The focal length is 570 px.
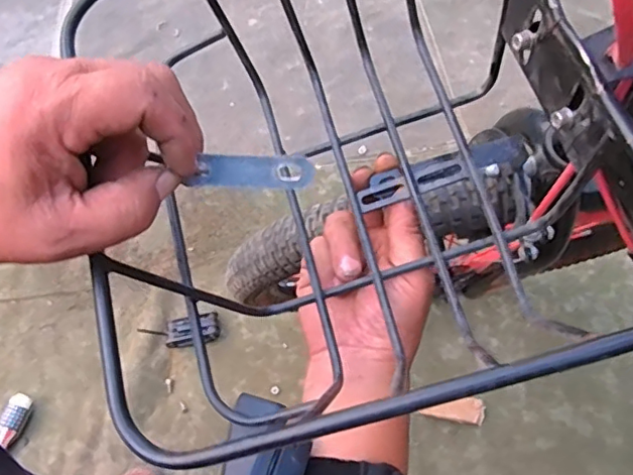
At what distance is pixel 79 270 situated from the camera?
1026mm

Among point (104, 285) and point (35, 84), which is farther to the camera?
point (104, 285)

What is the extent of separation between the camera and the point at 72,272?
1.024 m

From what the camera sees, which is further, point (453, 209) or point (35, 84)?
point (453, 209)

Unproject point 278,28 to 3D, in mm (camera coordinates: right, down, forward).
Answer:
(-85, -465, 1287)

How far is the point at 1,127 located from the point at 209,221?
86.9 cm

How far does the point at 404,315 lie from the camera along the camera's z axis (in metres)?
0.354

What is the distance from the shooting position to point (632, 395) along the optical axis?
821 millimetres

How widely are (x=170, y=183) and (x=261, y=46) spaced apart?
1100 mm

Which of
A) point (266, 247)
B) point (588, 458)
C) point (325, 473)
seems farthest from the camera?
point (588, 458)

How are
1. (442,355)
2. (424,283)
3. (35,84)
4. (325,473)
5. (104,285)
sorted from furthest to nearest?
(442,355) > (424,283) > (325,473) > (104,285) > (35,84)

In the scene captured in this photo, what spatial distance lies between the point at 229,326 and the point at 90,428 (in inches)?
10.02

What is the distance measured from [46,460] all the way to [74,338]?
0.188 m

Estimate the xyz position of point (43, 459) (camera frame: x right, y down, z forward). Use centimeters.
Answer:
(-40.0, 32.5, 83.2)

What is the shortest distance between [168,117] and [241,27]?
3.890 feet

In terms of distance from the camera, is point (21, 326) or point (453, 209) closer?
point (453, 209)

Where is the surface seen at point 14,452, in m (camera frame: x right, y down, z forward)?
(-0.453, 0.322, 0.851)

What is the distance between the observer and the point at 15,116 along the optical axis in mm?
215

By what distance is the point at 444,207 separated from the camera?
18.14 inches

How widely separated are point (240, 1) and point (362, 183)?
1.218 m

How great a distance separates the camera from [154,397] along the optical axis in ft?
2.863

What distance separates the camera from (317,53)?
1.236m

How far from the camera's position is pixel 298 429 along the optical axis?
22.4cm
